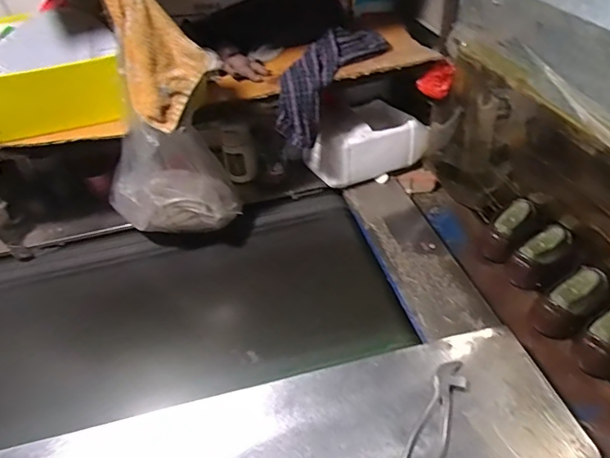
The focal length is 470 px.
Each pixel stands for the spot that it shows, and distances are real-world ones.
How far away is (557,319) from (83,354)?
87.8 centimetres

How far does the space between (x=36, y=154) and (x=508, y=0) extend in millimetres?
970

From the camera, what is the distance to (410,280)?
852 millimetres

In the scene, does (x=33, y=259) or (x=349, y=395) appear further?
(x=33, y=259)

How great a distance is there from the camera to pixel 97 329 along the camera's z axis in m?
0.940

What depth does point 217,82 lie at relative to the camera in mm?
968

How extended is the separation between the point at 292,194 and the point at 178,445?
59.7cm

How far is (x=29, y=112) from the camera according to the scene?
0.778 meters

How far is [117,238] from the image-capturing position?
1.032 metres

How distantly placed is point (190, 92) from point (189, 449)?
53.4 cm

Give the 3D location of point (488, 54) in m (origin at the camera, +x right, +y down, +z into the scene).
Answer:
(0.333, -0.317, 0.857)

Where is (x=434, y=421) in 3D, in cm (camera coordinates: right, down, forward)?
(17.7, 26.3, 64.5)

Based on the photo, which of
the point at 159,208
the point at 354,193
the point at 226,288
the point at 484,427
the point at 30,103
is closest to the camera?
the point at 484,427

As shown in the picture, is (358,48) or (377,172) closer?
(358,48)

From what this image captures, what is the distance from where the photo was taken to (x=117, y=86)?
77.8 centimetres

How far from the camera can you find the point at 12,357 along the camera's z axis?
3.064 ft

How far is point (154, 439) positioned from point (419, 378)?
386mm

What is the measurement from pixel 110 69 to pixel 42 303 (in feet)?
1.651

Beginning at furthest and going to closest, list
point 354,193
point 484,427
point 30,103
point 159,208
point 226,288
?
1. point 354,193
2. point 226,288
3. point 159,208
4. point 30,103
5. point 484,427

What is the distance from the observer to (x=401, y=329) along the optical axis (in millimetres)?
782

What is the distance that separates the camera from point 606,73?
602 mm

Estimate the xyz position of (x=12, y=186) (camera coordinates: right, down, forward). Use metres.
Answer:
(-0.659, -0.097, 1.065)

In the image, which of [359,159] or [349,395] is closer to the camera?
[349,395]
